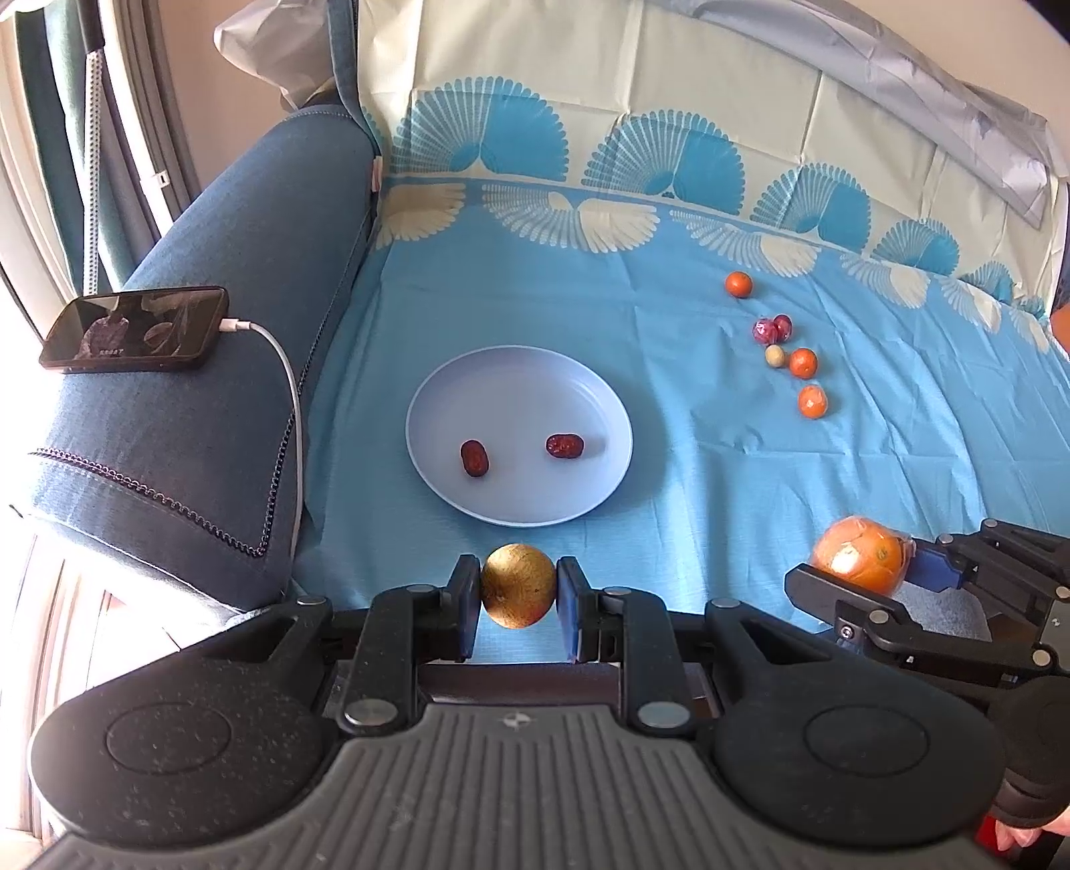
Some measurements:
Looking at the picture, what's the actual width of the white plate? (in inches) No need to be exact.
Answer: 8 in.
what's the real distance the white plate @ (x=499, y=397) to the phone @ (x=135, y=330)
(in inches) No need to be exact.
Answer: 13 in.
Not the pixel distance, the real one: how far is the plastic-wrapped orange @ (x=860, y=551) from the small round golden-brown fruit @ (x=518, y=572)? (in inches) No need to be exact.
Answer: 5 in.
